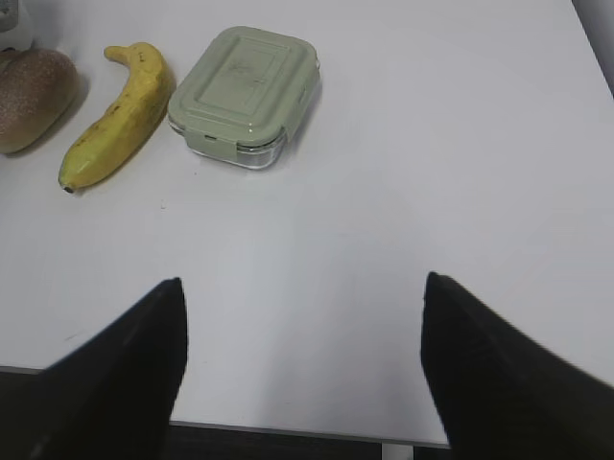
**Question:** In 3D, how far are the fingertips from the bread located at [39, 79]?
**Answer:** 39.3 cm

